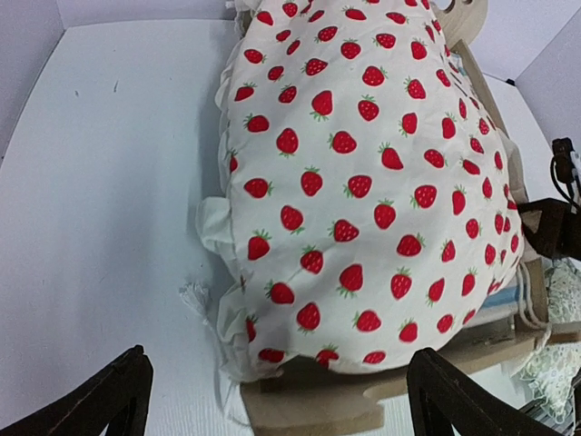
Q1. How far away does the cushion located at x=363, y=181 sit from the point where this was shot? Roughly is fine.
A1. About 0.21 m.

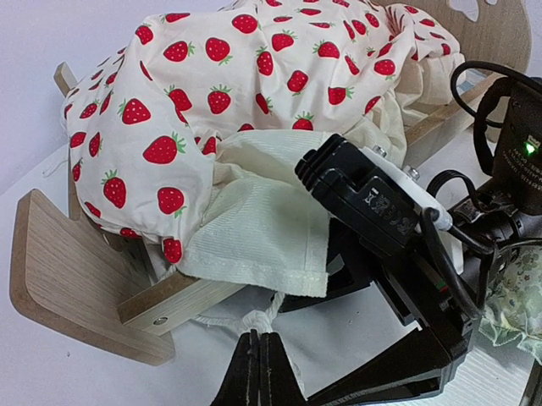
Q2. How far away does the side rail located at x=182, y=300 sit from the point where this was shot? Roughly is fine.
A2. About 0.16 m.

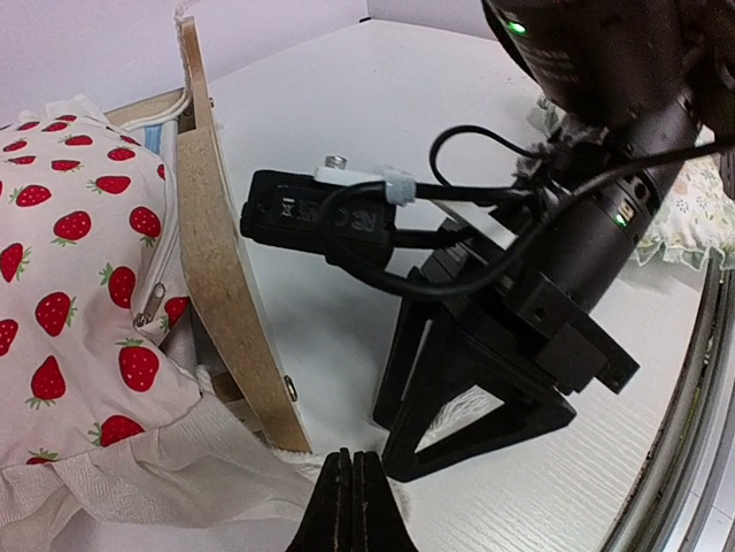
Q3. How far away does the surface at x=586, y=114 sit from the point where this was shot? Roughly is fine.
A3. About 0.10 m.

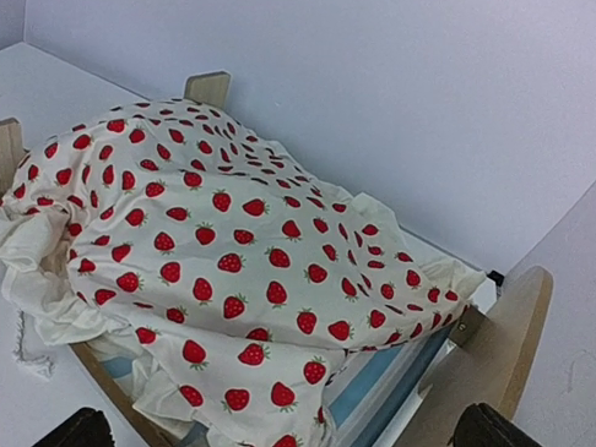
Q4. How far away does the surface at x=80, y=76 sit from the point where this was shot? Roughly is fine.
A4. About 0.72 m.

